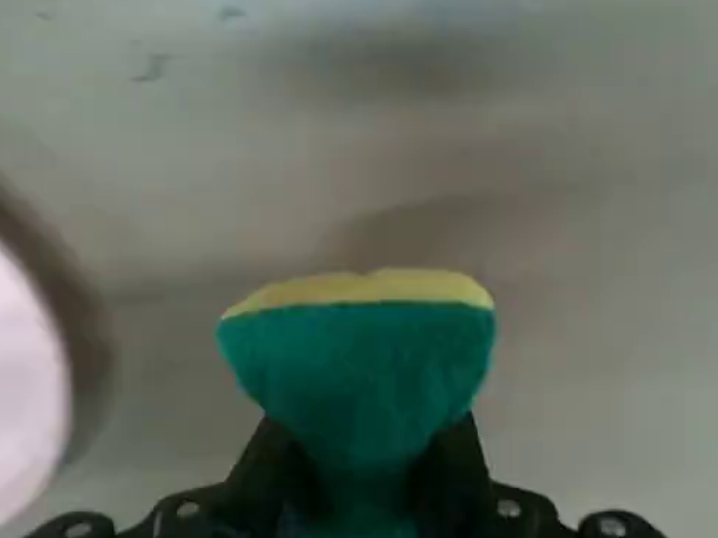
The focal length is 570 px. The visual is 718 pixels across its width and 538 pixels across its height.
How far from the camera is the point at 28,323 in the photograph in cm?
24.2

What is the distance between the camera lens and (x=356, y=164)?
0.218 meters

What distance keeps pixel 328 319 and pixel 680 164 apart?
0.559 feet

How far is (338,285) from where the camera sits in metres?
0.135

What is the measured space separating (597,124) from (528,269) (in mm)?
64

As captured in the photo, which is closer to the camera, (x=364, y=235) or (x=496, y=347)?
(x=364, y=235)

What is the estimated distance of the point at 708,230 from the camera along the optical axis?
226 millimetres

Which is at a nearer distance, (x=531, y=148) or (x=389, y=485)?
(x=389, y=485)

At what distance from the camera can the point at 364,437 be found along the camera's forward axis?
12.5 cm

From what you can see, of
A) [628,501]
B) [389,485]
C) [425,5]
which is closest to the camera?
[389,485]

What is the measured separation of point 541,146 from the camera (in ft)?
0.700

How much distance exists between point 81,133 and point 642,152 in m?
0.212

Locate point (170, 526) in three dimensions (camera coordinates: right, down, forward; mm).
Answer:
(-32, 44, 99)

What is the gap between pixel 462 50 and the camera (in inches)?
7.87

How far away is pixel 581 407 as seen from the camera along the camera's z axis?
0.265m

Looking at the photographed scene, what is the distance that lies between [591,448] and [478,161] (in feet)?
0.523

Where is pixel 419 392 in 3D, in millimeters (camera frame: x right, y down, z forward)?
(13, 27, 124)

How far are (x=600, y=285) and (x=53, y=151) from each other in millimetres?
223

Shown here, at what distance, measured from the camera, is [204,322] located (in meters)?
0.248

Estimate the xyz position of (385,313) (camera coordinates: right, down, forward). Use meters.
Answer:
(0.006, 0.009, 0.123)

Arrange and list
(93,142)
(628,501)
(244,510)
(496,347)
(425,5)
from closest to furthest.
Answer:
1. (244,510)
2. (425,5)
3. (93,142)
4. (496,347)
5. (628,501)

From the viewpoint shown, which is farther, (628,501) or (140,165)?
(628,501)

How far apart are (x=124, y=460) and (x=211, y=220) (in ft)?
0.434
